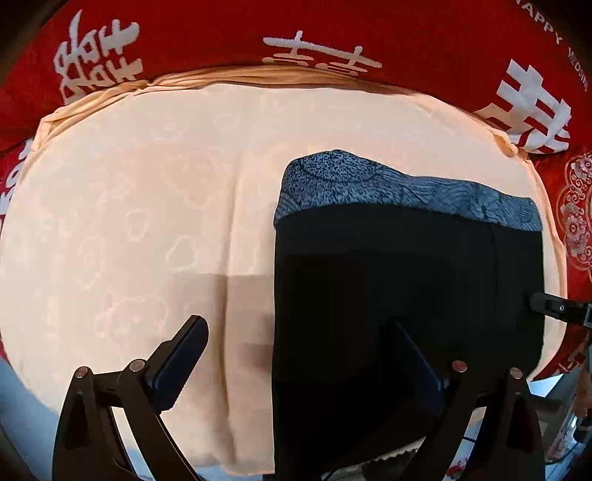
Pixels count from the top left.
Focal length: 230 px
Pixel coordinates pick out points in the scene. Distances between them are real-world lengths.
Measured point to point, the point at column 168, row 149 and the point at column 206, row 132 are 4.6 centimetres apart.
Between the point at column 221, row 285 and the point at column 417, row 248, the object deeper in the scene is the point at column 221, row 285.
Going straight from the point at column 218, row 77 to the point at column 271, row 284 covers 28.2 centimetres.
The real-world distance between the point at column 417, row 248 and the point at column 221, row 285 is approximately 15.2 centimetres.
